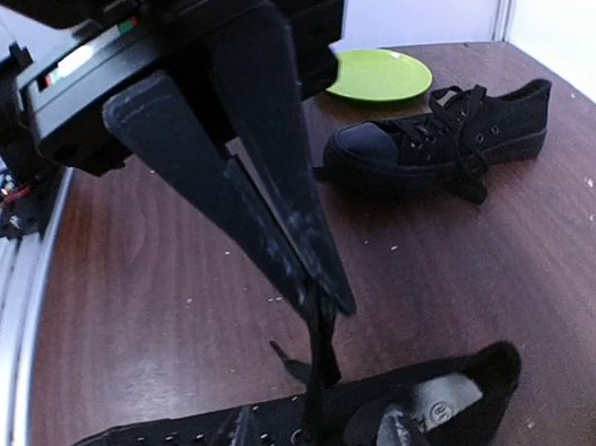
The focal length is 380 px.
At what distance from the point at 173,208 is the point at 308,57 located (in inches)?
9.22

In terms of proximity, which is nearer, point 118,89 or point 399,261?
point 118,89

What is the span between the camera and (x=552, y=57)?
50.2cm

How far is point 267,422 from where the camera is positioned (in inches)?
6.05

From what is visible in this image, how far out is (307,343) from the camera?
0.772ft

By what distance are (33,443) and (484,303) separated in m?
0.328

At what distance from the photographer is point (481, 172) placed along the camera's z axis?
30.6 centimetres

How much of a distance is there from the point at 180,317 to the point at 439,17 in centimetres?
63.2

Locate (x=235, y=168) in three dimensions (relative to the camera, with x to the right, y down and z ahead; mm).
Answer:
(-15, -13, 89)

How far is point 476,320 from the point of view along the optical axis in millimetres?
234

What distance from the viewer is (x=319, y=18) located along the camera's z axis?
11.7cm

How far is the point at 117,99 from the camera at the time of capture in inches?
3.16

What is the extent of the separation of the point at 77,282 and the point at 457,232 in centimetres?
31.2

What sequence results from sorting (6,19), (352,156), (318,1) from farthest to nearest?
(6,19) > (352,156) > (318,1)

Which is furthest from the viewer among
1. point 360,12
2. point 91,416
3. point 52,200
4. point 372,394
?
point 360,12

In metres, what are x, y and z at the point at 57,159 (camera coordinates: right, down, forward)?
(-0.067, -0.017, 0.092)

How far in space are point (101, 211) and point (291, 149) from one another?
0.308 meters

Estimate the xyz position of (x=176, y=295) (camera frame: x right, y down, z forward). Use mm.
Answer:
(-88, 53, 267)

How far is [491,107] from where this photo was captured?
0.978ft

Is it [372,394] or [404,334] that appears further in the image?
[404,334]

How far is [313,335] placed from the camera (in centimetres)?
10.2

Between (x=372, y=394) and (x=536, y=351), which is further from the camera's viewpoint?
(x=536, y=351)

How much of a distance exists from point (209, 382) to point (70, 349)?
11.3 cm
